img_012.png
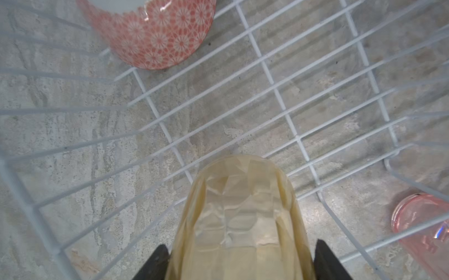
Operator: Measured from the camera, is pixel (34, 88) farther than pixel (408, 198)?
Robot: Yep.
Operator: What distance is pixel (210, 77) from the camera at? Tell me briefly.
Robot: It's 0.201 m away.
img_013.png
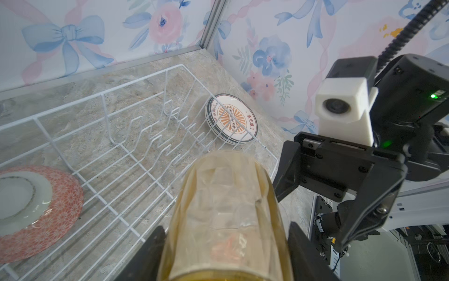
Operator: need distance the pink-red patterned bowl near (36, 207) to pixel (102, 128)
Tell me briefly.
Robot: They're about 0.185 m apart.
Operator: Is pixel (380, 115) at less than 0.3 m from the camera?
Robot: Yep.
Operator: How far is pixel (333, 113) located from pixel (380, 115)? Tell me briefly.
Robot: My estimate is 0.096 m.
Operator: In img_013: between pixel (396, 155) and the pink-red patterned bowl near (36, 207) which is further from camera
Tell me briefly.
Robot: The more distant is the pink-red patterned bowl near (36, 207).
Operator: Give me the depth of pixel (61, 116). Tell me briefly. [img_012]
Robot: 0.223 m or so.
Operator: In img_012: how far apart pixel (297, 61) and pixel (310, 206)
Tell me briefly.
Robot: The distance is about 0.146 m.
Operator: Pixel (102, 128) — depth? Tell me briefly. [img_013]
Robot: Depth: 0.341 m.
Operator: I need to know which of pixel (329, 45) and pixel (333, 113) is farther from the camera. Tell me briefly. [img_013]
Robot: My answer is pixel (329, 45).
